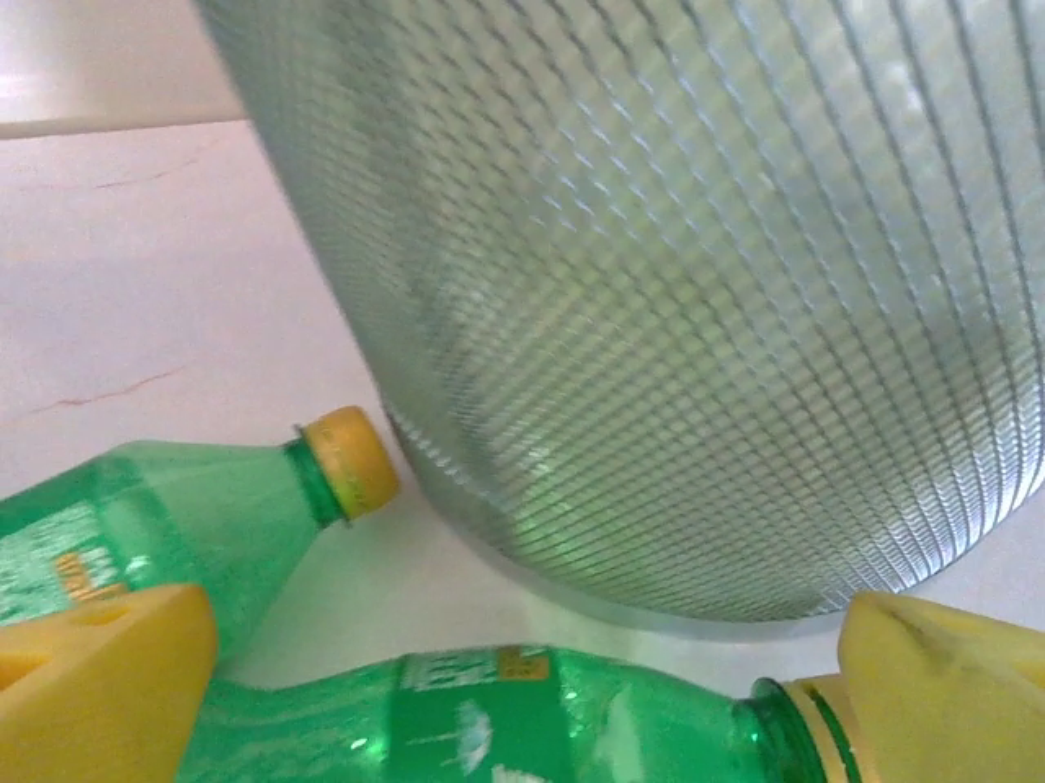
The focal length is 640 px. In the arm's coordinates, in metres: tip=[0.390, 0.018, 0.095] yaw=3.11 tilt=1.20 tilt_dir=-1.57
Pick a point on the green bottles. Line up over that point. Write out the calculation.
Green bottles: at (474, 718)
Going straight down, the gripper lands at: (537, 679)
Offset right in the image: about -0.011 m
Offset up in the image: about -0.007 m
Image right, in the arm's axes = (cos(yaw), sin(yaw)) = (cos(3.11), sin(3.11)) = (-1.000, 0.032)
Image up, in the arm's axes = (-sin(yaw), cos(yaw)) = (-0.032, -1.000)
Move = offset right * image right + offset up * image up = -0.011 * (-1.000, 0.032) + (-0.007) * (-0.032, -1.000) = (0.011, 0.007) m
New position = tip + move = (0.390, 0.018) + (0.011, 0.007) = (0.401, 0.025) m
Length of the move = sqrt(0.011^2 + 0.007^2) = 0.013 m
Already lined up (within 0.02 m)? 0.013 < 0.02, so yes
